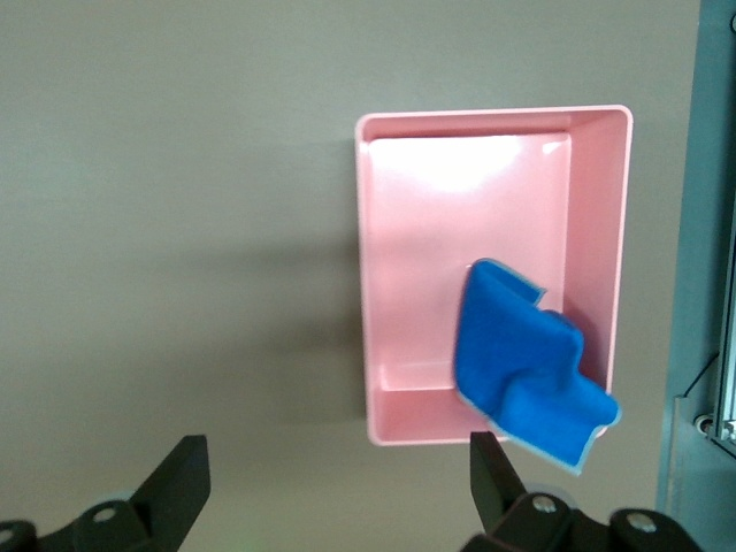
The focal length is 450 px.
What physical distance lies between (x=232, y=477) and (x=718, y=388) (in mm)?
1368

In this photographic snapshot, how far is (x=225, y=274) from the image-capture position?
52.0 cm

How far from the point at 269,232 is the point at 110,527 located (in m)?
0.428

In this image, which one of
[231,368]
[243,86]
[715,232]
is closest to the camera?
[243,86]

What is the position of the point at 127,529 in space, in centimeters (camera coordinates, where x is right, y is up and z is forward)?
(-5.4, -5.6, 9.8)

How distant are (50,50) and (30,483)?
0.538 meters

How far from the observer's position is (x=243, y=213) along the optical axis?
0.504 meters

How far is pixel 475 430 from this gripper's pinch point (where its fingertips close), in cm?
33.9

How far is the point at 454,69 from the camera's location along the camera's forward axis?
47.0cm

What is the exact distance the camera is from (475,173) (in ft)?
1.610

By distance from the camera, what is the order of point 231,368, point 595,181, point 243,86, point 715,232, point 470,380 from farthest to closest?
1. point 715,232
2. point 231,368
3. point 470,380
4. point 243,86
5. point 595,181

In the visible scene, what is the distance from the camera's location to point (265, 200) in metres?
0.501

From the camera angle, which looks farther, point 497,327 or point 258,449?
point 258,449

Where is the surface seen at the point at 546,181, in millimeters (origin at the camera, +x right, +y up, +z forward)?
(196, 108, 493)

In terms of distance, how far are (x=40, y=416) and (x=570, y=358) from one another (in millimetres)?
637

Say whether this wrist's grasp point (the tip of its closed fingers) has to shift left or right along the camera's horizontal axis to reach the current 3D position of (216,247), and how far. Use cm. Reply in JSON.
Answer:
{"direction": "left", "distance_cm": 16.7}

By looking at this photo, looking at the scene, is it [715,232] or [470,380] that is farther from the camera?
[715,232]

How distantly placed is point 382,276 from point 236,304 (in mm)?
176

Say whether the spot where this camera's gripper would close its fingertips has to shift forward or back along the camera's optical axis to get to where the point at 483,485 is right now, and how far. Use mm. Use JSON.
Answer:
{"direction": "back", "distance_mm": 33}

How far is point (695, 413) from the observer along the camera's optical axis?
4.397 feet

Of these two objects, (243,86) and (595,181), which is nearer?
(595,181)

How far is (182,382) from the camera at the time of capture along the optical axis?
1.804 ft

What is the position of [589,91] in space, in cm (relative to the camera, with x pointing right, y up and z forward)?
(23.5, 20.0, 47.3)

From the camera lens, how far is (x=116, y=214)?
50.5 cm

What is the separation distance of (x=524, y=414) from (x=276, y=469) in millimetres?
324

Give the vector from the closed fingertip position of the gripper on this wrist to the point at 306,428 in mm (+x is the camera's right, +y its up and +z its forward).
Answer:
(-70, -131, 398)

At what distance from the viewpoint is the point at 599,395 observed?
16.81 inches
